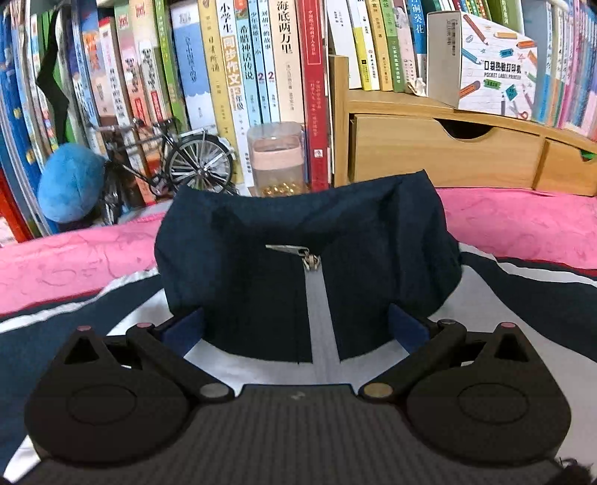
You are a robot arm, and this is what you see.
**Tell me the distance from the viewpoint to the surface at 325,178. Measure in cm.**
23.7 centimetres

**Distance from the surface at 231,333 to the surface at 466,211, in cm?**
21.2 centimetres

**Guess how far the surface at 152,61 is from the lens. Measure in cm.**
18.5 centimetres

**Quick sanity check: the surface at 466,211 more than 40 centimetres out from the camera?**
no

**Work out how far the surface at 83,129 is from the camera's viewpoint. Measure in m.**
0.192 metres

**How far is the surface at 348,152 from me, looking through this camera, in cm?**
22.7 centimetres

